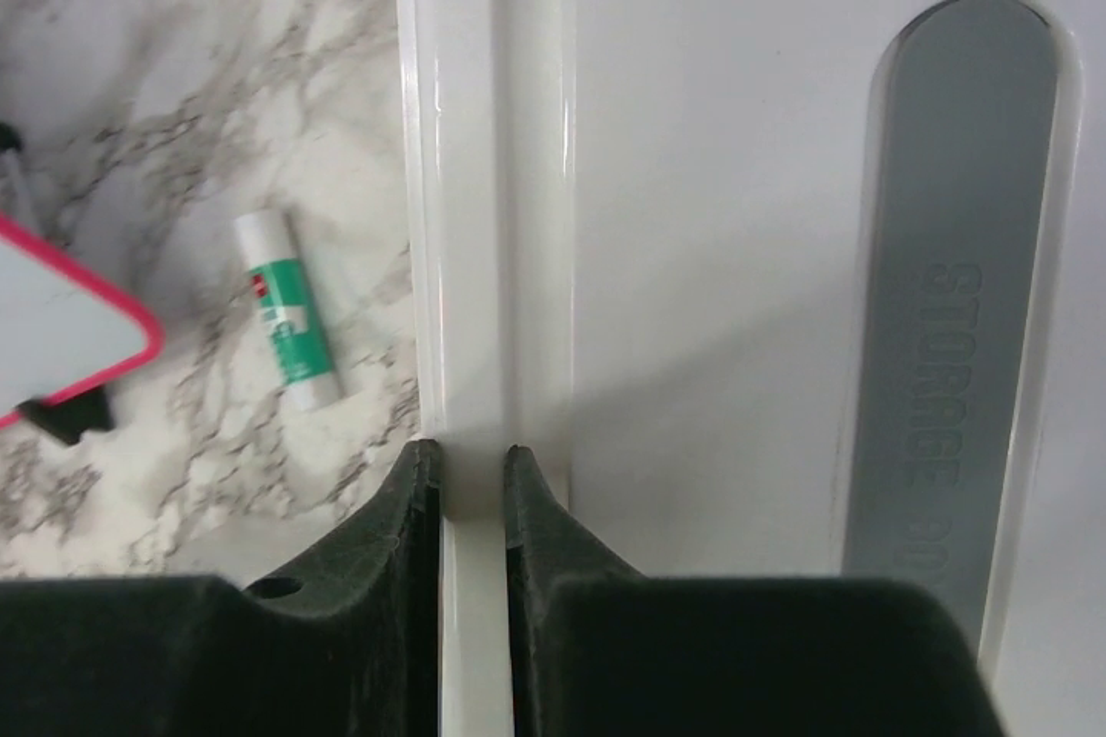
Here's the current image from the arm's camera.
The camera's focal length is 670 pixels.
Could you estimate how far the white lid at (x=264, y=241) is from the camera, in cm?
26.0 cm
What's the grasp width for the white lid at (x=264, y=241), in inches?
0.8 in
